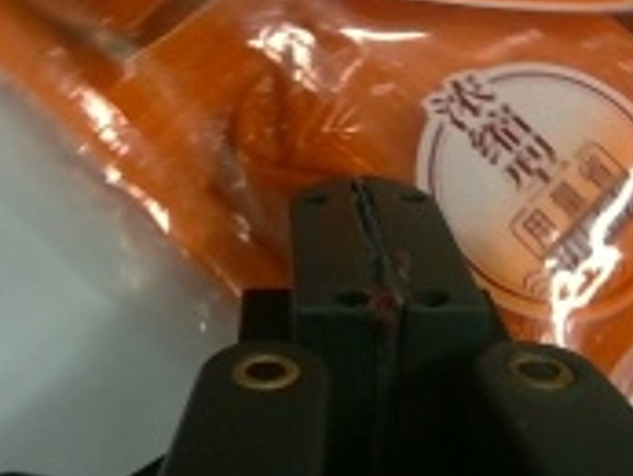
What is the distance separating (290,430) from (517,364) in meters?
0.023

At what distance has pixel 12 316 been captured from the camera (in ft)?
0.368

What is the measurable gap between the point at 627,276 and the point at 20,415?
0.083 m

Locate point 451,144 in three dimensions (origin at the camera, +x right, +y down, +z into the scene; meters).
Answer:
(0.017, -0.012, 0.102)

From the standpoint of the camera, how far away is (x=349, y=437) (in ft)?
0.253

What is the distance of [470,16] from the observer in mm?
109

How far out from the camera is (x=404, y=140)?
0.334 ft

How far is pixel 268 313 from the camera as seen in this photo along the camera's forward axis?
0.084 metres

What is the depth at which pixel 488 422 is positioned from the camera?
68mm

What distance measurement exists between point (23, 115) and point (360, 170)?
46 millimetres

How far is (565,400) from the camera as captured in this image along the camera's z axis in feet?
0.220

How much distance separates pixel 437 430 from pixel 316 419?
18 millimetres

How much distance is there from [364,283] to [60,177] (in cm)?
4.5

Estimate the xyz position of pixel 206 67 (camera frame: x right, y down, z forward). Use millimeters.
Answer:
(-14, -22, 102)

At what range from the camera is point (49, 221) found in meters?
0.101

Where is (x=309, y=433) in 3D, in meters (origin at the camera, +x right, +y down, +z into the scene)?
(-0.001, 0.015, 0.063)

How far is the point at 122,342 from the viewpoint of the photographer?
10.2 centimetres

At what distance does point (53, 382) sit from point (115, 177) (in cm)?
3.3
